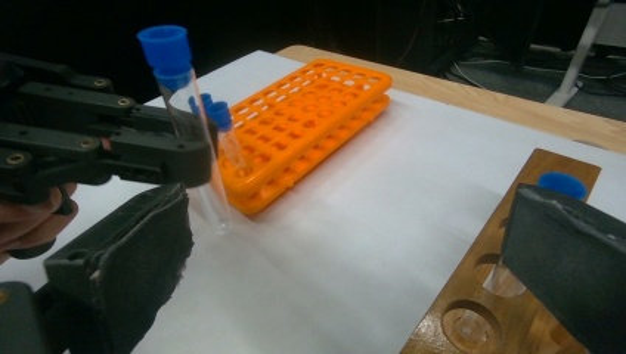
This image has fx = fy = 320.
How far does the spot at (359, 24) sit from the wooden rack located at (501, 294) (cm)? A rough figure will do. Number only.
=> 156
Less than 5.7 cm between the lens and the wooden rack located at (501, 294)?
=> No.
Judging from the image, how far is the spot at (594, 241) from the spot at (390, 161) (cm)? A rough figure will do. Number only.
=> 29
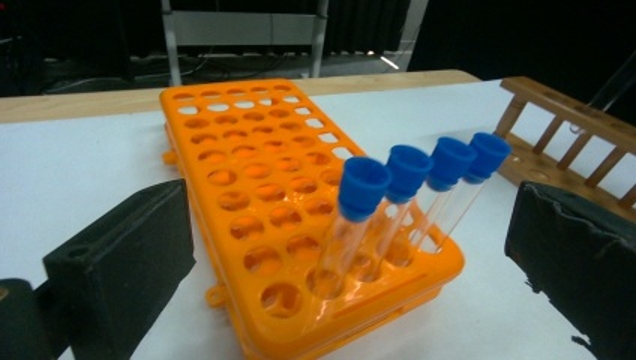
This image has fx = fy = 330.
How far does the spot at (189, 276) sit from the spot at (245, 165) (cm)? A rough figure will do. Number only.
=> 8
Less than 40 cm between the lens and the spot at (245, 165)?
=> Yes.
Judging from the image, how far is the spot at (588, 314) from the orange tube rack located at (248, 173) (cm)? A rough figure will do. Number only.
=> 18
